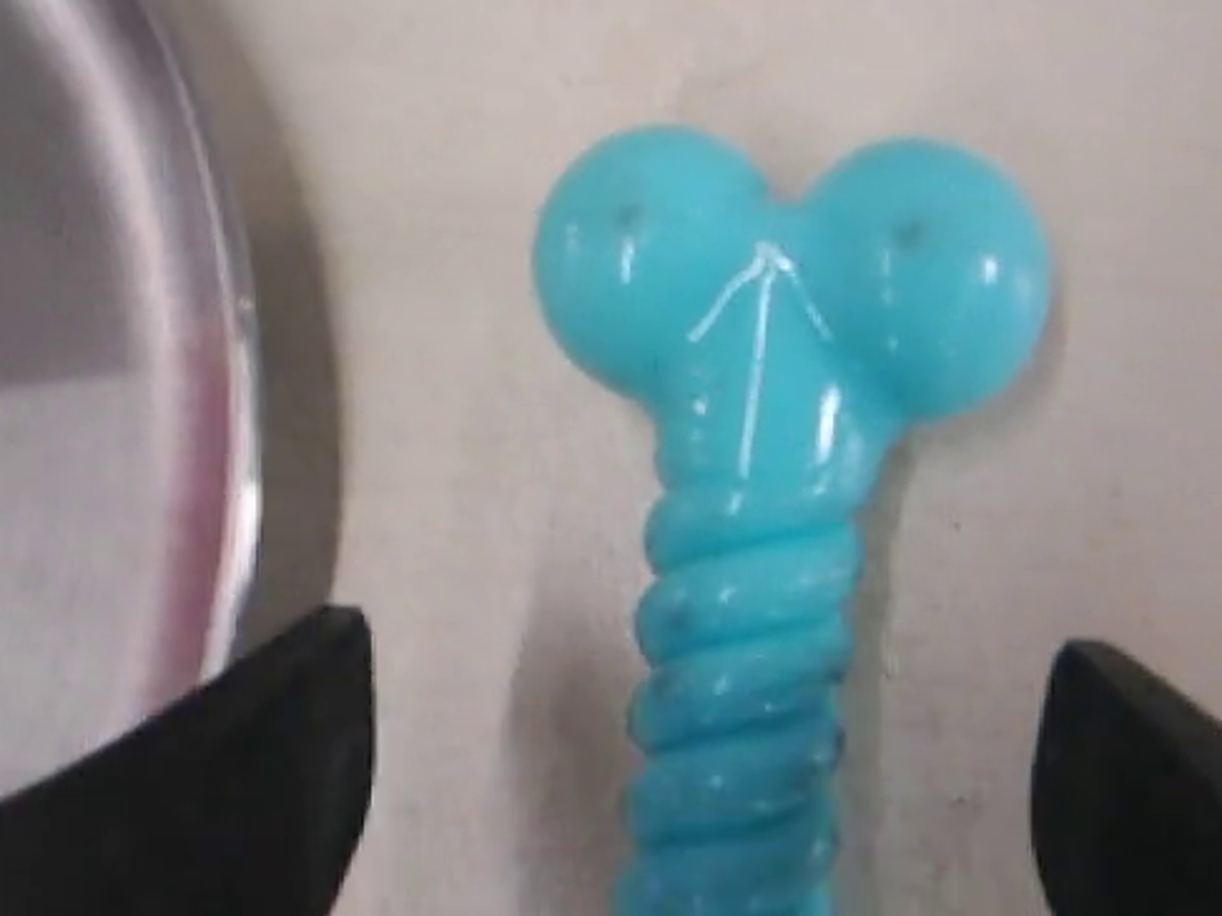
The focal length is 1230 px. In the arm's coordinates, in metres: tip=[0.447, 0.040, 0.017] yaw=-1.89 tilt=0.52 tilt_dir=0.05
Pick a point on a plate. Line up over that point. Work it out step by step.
Plate: at (69, 330)
Spot straight below the gripper: (719, 732)
Gap right in the image ≈ -0.098 m
Gap up in the image ≈ 0.049 m
Image right, in the arm's axes = (cos(yaw), sin(yaw)) = (cos(-1.89), sin(-1.89)) = (-0.314, -0.949)
Image up, in the arm's axes = (-sin(yaw), cos(yaw)) = (0.949, -0.314)
Move = gap right × image right + gap up × image up = -0.098 × (-0.314, -0.949) + 0.049 × (0.949, -0.314) = (0.077, 0.078) m
Target = tip + move = (0.447, 0.040) + (0.077, 0.078) = (0.524, 0.118) m
Distance to move = √(0.077² + 0.078²) = 0.110 m
Lined up before moving (within 0.02 m)? 0.110 ≥ 0.02, so no
